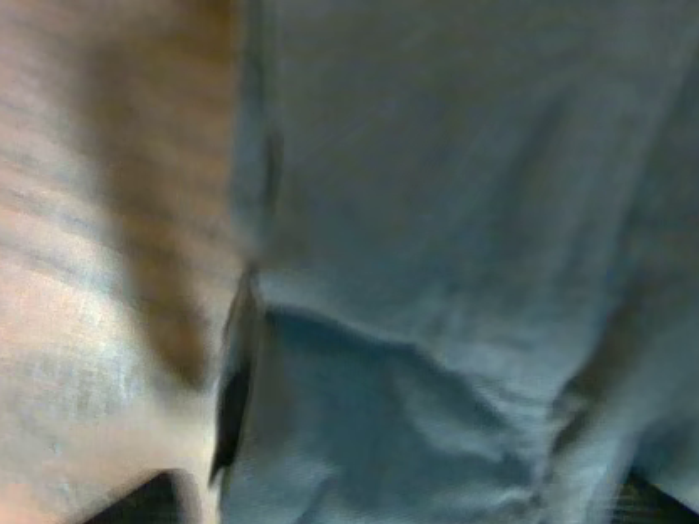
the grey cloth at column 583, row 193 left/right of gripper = right
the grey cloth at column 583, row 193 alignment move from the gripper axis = right by 3 cm, up by 5 cm
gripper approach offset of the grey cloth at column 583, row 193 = 2 cm
